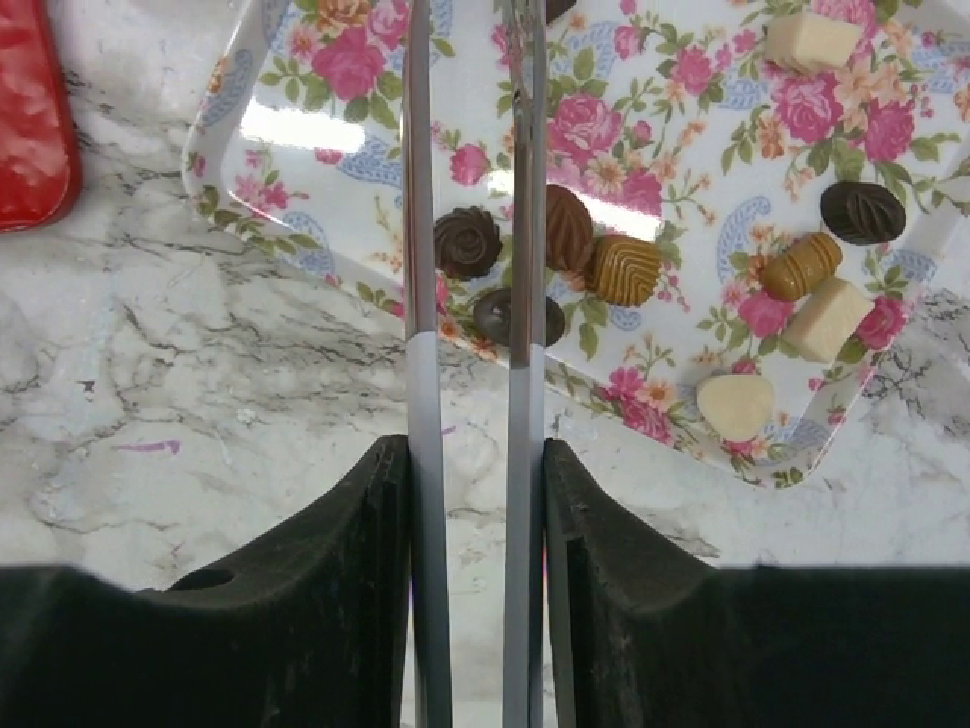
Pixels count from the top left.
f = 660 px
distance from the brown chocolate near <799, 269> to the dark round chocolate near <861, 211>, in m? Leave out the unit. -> 0.035
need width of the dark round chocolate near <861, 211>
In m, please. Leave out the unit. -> 0.033
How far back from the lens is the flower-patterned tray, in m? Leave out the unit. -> 0.272
